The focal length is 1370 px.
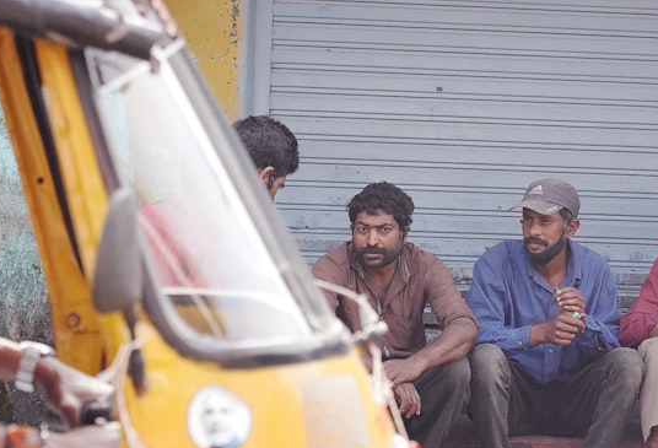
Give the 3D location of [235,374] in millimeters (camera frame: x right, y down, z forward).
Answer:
(-153, 247, 2257)

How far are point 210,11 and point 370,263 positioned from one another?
5.06 feet

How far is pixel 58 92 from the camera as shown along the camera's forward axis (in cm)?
230

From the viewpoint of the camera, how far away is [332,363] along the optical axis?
7.75 feet

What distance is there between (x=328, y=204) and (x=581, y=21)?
1451 millimetres

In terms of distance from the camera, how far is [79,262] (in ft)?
8.70

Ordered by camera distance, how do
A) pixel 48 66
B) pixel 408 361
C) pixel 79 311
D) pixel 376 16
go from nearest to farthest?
1. pixel 48 66
2. pixel 79 311
3. pixel 408 361
4. pixel 376 16

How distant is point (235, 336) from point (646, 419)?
3366 mm

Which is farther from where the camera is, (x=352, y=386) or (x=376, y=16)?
(x=376, y=16)

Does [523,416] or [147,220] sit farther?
[523,416]

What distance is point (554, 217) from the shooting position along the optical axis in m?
5.60

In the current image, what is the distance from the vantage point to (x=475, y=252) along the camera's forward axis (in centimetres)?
630

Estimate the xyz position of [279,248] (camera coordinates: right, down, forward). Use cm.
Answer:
(-9, 4, 244)

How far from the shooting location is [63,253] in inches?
107

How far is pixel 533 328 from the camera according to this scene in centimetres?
538

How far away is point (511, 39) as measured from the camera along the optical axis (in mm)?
6273

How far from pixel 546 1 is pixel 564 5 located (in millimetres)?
84

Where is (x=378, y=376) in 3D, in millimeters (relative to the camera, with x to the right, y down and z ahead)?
(93, 284, 2561)

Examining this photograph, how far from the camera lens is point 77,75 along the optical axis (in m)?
2.30

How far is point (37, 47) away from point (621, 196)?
4416 mm

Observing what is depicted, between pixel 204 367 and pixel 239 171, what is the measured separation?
1.26 ft

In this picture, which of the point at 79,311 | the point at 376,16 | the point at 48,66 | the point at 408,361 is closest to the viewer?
the point at 48,66

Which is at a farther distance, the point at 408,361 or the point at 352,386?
the point at 408,361
